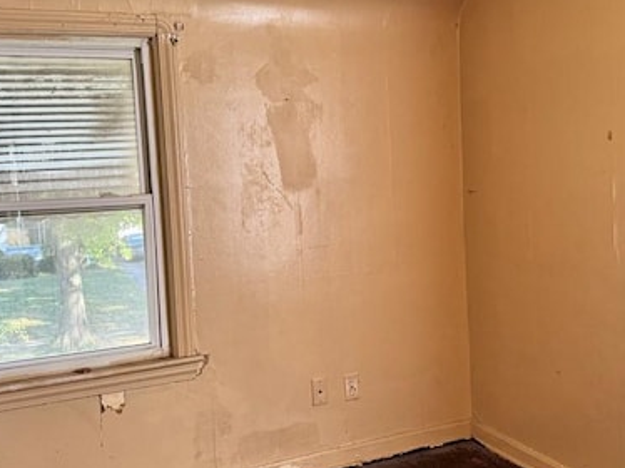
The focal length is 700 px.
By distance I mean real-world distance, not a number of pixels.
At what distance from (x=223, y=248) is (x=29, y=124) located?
825 mm

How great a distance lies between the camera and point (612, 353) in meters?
2.45

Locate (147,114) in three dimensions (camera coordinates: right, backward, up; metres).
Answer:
(-0.61, -2.66, 0.45)

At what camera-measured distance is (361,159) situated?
2.98 metres

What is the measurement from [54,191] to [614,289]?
6.65 feet

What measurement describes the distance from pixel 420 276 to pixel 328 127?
79 cm

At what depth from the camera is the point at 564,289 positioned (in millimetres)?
2643

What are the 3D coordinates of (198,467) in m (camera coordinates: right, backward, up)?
(-0.44, -2.79, -0.90)

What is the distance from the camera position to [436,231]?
10.3 ft

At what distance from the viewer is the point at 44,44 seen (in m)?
2.52

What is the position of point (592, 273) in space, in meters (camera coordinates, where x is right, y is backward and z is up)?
(1.02, -2.51, -0.14)

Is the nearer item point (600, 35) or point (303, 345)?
point (600, 35)

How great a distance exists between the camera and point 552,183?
2.64 metres

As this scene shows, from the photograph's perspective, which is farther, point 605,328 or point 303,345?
point 303,345

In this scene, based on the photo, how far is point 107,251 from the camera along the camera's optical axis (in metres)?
2.68

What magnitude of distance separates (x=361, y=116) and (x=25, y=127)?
1.30 m

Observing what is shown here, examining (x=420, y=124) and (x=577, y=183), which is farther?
(x=420, y=124)

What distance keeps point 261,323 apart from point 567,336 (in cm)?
119

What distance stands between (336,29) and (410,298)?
1206 mm

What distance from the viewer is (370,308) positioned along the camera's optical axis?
9.99 ft

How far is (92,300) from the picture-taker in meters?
2.67
